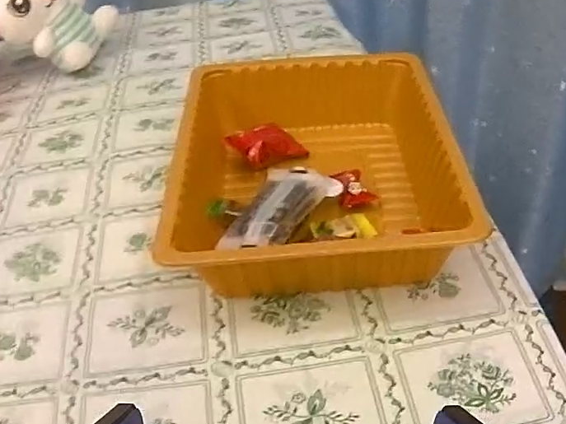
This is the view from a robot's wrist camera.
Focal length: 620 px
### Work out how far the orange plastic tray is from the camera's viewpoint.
22.6 in

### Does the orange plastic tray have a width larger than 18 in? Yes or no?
no

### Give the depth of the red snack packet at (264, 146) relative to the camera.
20.6 in

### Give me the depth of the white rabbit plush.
25.5 in

